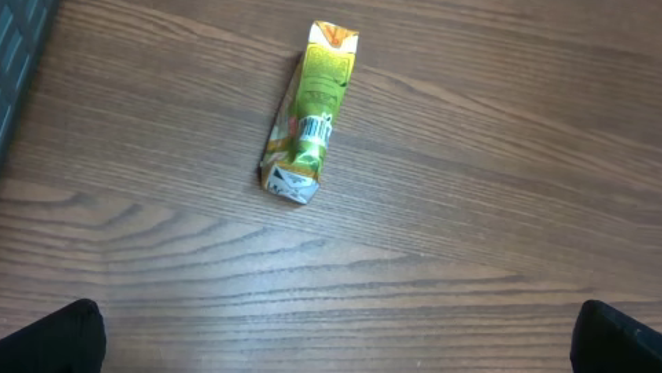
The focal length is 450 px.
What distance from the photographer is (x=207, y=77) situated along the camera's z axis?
358 mm

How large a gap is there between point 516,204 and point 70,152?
0.370 meters

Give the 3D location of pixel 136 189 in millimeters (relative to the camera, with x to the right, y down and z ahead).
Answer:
(-140, 2, 323)

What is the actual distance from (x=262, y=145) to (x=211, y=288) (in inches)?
4.54

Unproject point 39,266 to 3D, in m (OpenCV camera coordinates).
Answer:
(-0.192, 0.052, 0.294)

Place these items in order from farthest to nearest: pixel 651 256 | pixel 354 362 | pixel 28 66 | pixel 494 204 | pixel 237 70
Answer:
pixel 651 256 → pixel 494 204 → pixel 237 70 → pixel 354 362 → pixel 28 66

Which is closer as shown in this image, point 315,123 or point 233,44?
point 315,123

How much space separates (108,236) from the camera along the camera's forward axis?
1.016 ft

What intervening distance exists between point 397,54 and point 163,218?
252 mm

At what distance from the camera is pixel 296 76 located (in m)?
0.347

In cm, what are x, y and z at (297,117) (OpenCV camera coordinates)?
(-2.4, -4.9, 31.7)

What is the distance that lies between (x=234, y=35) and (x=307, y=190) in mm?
157

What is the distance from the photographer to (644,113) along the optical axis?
486 millimetres

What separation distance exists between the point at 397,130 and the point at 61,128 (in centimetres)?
26.4

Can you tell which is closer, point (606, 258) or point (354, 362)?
point (354, 362)

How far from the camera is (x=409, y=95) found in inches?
16.02

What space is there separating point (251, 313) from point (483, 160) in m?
0.245

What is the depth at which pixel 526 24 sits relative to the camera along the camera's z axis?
473 mm

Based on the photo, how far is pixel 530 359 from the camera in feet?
1.234

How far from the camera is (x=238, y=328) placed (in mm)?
319

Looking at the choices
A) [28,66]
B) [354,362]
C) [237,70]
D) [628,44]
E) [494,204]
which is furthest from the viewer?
[628,44]

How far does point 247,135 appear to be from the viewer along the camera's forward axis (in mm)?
355
